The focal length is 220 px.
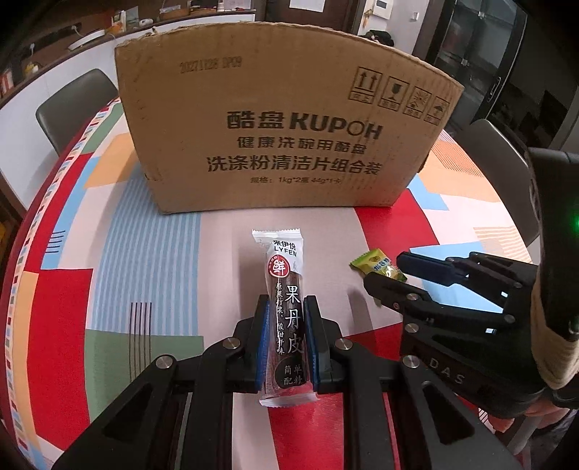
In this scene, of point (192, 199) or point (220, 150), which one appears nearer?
point (220, 150)

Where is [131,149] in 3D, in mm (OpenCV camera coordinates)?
(-208, -129, 222)

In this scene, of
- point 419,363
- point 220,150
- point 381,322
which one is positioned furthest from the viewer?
point 381,322

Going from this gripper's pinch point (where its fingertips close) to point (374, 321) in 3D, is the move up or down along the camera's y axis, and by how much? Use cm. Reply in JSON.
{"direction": "down", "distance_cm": 2.2}

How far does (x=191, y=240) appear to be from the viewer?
167 millimetres

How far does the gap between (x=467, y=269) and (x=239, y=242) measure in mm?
175

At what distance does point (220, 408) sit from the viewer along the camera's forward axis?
0.154ft

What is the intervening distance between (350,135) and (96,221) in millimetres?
242

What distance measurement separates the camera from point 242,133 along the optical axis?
0.120 m

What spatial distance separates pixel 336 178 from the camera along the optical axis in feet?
0.546

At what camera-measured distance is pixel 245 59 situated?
8.0 centimetres

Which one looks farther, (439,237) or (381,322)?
(439,237)

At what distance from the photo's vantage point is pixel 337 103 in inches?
4.27

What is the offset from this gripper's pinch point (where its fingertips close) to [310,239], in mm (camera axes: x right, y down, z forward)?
(19, -40, 51)

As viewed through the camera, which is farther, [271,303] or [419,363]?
[271,303]

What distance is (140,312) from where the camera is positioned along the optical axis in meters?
0.131

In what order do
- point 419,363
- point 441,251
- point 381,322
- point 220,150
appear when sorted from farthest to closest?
point 441,251
point 381,322
point 220,150
point 419,363

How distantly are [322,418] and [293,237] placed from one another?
4.79 inches

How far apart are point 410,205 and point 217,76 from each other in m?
0.228

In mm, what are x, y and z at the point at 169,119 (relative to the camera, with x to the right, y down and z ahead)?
(-68, -74, 100)

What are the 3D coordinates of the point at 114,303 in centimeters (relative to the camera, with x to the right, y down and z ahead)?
(-13.4, 4.4, 13.0)

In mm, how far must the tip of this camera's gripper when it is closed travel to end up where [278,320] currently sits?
26

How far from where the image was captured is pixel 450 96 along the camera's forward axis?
0.095m

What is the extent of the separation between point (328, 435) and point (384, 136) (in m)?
0.207

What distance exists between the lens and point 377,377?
0.057 metres

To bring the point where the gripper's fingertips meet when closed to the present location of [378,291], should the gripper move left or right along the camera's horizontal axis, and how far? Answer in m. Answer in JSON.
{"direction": "right", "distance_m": 0.061}

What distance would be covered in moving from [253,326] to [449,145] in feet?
1.743
